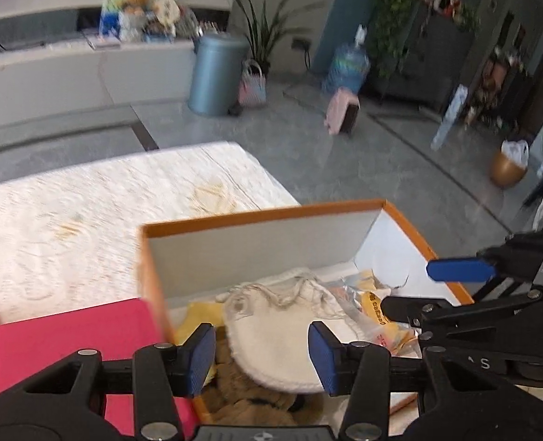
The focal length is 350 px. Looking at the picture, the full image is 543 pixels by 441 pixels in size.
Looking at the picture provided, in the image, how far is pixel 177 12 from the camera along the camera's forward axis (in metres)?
1.516

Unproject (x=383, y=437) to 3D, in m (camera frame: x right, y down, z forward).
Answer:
(0.022, 0.041, 0.055)

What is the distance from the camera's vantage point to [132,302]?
213 mm

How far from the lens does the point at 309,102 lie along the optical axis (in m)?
2.137

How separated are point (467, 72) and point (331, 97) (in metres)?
2.185

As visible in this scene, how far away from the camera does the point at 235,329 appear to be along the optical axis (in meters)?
0.285

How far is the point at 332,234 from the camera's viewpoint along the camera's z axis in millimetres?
403

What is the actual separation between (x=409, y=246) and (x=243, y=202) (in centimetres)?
24.7

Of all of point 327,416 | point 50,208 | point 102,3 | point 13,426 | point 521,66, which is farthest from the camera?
point 521,66

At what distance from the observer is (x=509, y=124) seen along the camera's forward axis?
157.23 inches

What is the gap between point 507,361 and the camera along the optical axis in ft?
0.371

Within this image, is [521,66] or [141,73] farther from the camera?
[521,66]

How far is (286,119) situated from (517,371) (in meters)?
1.815

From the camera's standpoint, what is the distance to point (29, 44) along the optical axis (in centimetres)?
123.5

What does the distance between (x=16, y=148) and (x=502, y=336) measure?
60.81 inches

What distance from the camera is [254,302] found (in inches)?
13.02

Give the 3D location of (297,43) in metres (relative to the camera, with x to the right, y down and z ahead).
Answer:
(0.182, -1.202, 2.144)

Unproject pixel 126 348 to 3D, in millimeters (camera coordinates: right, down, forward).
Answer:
(-87, 76, 187)

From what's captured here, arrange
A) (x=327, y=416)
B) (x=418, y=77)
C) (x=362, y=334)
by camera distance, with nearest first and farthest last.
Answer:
(x=327, y=416) → (x=362, y=334) → (x=418, y=77)

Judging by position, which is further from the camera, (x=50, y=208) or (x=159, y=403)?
(x=50, y=208)

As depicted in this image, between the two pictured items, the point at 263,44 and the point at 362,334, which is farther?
the point at 263,44

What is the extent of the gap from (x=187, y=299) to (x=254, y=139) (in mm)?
1288

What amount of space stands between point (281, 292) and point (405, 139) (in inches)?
81.00
